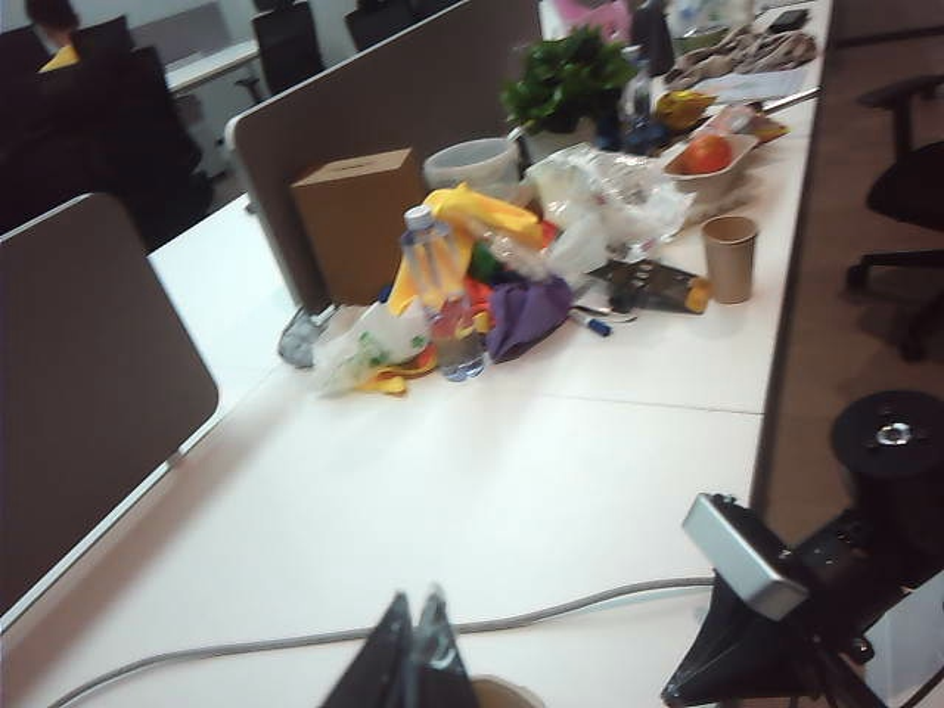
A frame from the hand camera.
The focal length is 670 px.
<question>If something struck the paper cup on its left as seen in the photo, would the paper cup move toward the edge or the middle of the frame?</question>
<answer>The edge.</answer>
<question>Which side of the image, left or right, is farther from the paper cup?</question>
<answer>Left.</answer>
